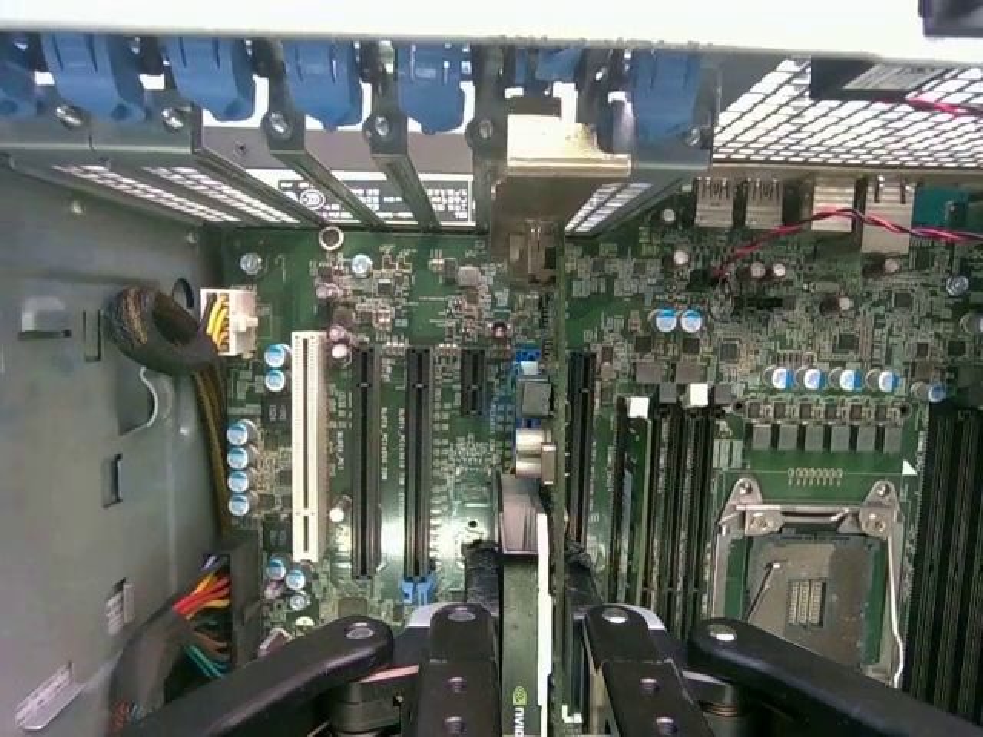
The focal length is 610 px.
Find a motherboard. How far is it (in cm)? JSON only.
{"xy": [731, 418], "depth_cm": 23.5}
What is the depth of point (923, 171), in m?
0.192
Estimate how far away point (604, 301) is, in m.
0.230
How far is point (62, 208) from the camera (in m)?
0.149
